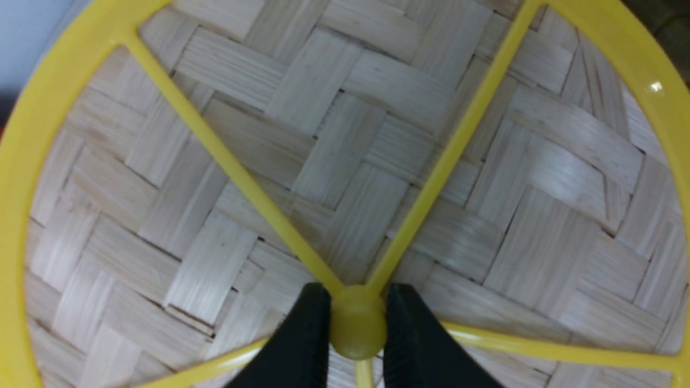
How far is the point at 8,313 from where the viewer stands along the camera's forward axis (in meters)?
0.135

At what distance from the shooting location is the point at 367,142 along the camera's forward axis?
0.419 ft

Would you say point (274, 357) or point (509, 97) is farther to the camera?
point (509, 97)

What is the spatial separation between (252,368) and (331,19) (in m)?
0.091

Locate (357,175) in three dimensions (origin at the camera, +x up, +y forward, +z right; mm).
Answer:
(6, 127, 3)

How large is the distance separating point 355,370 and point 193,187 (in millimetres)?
63

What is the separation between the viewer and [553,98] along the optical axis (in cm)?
12.9

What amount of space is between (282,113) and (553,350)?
95 mm

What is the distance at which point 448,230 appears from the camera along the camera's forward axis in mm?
128

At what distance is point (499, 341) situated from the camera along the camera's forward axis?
0.128 meters

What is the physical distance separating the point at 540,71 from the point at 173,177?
0.101 meters

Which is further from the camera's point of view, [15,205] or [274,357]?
[15,205]

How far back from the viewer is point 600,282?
0.129m

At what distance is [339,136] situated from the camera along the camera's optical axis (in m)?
0.128

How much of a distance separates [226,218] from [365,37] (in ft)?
0.197

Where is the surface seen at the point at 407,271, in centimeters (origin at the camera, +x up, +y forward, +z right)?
(-1.9, 12.5, 1.6)

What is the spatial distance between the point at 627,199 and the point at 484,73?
5.1 centimetres

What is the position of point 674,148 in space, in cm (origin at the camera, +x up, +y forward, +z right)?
(1.4, 13.0, 8.7)

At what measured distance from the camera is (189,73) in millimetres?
131

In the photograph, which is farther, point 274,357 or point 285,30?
point 285,30

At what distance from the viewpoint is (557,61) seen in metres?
0.130
